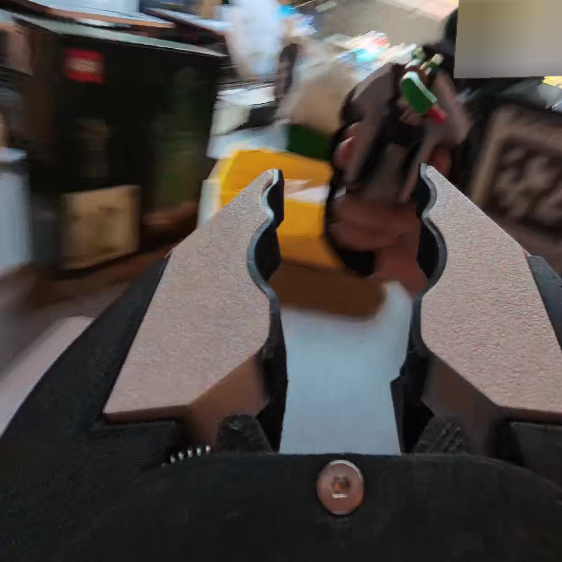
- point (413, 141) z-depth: 8.8 in
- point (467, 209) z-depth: 3.9 in
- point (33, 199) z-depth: 16.7 in
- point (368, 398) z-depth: 16.9 in
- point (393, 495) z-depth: 2.1 in
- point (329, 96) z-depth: 31.5 in
